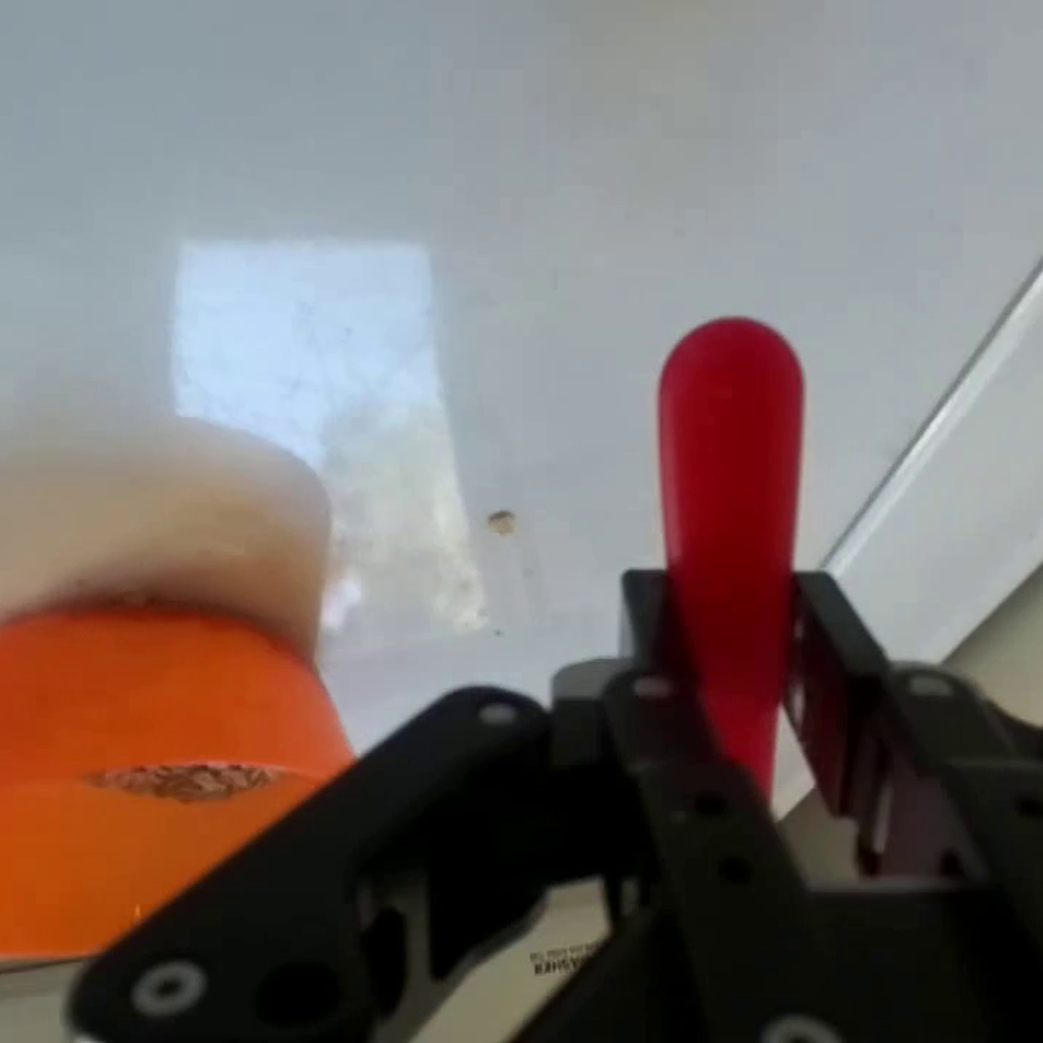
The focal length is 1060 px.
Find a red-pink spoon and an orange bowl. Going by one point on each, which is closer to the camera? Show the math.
Red-pink spoon: at (730, 435), depth: about 15.2 cm
Orange bowl: at (103, 694), depth: about 22.3 cm
Compare the depths: 15.2 < 22.3
Answer: red-pink spoon
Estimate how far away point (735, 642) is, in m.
0.158
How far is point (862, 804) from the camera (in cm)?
13.4
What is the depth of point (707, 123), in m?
0.184
